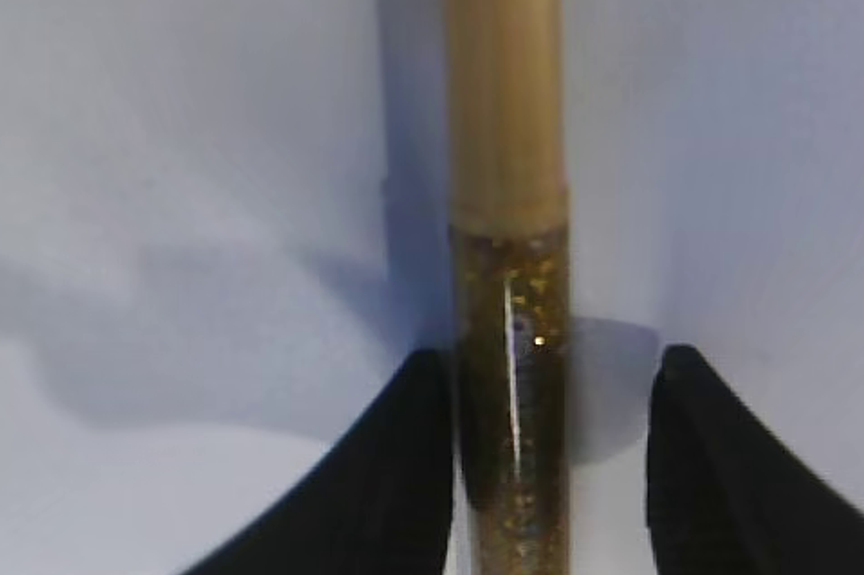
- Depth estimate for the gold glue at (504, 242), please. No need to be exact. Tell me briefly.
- Around 0.10 m.
